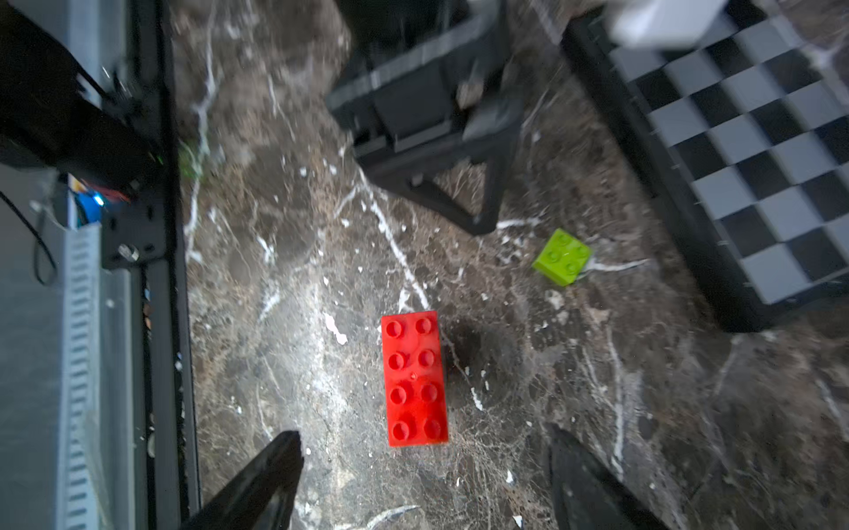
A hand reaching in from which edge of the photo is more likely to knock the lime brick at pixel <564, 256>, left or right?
right
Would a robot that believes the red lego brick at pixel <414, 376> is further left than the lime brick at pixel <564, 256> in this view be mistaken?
no
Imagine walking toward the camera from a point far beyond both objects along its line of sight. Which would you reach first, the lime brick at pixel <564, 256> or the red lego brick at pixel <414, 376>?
the lime brick
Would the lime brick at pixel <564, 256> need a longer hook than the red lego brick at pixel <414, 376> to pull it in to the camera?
yes
